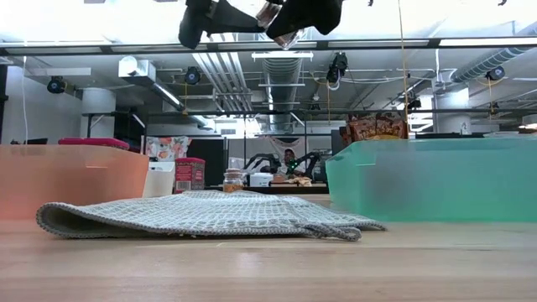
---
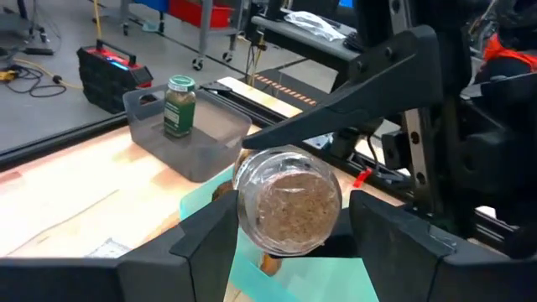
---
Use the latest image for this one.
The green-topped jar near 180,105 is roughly 2 inches across.
